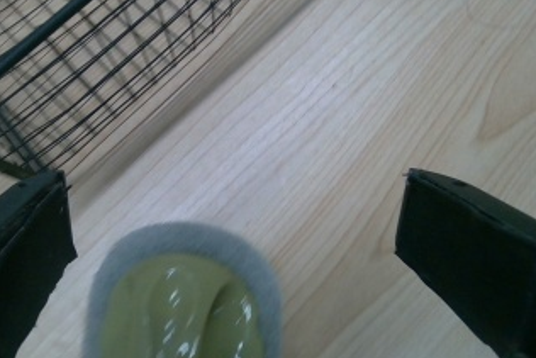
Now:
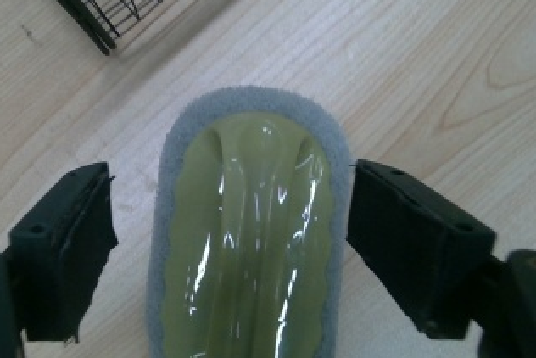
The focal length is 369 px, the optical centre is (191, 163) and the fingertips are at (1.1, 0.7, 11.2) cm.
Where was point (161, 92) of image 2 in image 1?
[98, 221]
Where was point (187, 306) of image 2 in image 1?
out of view
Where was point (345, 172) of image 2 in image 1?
[275, 312]
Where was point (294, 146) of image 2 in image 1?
[209, 298]
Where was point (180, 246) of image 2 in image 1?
out of view
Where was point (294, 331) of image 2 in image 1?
out of view
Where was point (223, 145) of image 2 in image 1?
[134, 299]
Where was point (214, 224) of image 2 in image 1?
out of view
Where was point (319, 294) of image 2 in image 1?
out of view
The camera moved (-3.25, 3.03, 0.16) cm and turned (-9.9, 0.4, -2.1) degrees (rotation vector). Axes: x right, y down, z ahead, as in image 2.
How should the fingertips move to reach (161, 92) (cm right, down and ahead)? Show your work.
In image 1: (98, 221)
Lens distortion: small
With the camera's turn undone = (98, 221) rotated by (9.9, -0.4, 2.1) degrees = (95, 153)
Disparity in x = 95 - 161 = -66 px
Pixels from centre = 95 - 191 = -96 px
Depth = (focal length · move right - pixels from centre · move ahead) / disparity = (369 · (-3.25) - (-96) · 0.16) / (-66) = (-1199.25 - (-15.36)) / (-66) = -1183.89 / (-66) = 17.9 cm
Right of the camera = (x - centre x) · depth / focal length = (161 - 191) · 17.9 / 369 = -1.5 cm
Down from the camera = (y - centre y) · depth / focal length = (92 - 163) · 17.9 / 369 = -3.4 cm
From the fingertips = (right, down, depth) - fingertips = (-1.5, -3.4, 17.9) - (1.1, 0.7, 11.2) = (-2.6, -4.1, 6.7) cm
Between the fingers? no
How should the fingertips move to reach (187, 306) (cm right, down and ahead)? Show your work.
In image 1: out of view, so can't triangulate
Depth ≈ 12.7 cm
Right of the camera = (x - centre x) · depth / focal length = (187 - 191) · 12.7 / 369 = -0.1 cm
Down from the camera = (y - centre y) · depth / focal length = (306 - 163) · 12.7 / 369 = 4.9 cm
From the fingertips = (right, down, depth) - fingertips = (-0.1, 4.9, 12.7) - (1.1, 0.7, 11.2) = (-1.2, 4.2, 1.5) cm
Between the fingers? no
